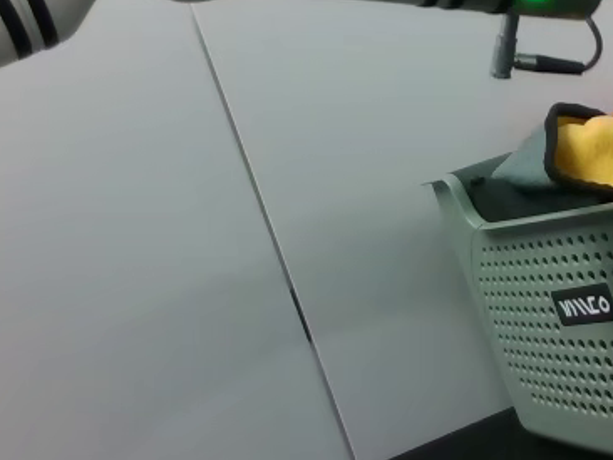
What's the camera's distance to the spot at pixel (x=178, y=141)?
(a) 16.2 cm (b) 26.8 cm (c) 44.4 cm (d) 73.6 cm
(d)
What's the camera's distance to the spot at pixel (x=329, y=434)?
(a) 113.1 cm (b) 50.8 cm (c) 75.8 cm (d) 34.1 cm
(c)
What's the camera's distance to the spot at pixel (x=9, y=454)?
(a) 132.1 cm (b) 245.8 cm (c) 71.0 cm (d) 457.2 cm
(c)
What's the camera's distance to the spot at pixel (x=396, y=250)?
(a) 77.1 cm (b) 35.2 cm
(a)
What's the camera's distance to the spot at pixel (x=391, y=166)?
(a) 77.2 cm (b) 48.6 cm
(a)
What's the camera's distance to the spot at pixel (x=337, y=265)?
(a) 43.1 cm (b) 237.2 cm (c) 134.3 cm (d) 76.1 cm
(d)
